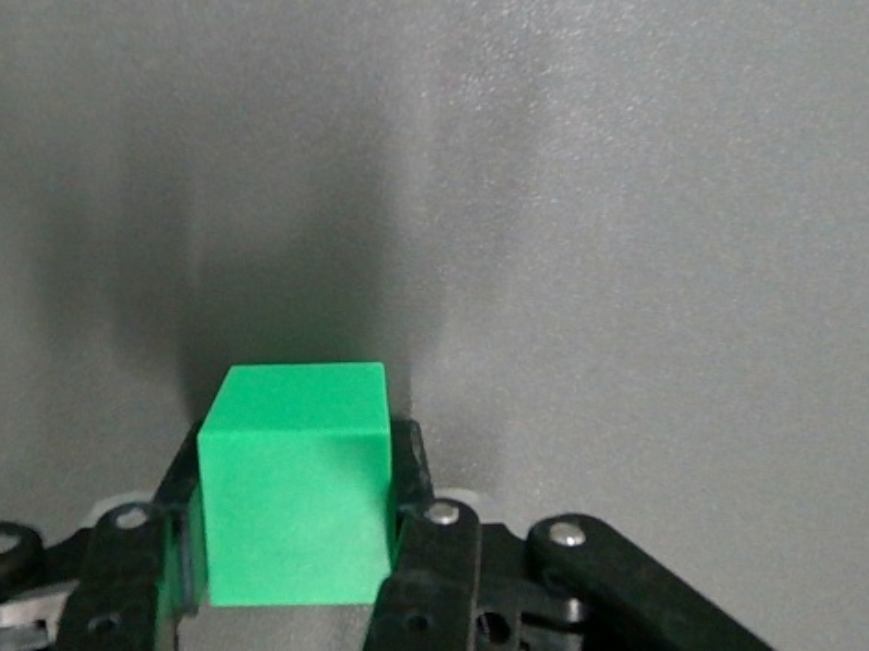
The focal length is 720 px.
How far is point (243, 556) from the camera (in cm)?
12.6
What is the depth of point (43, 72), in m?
0.15
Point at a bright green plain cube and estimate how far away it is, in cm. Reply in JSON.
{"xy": [295, 436], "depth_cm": 12.5}
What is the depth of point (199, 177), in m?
0.15
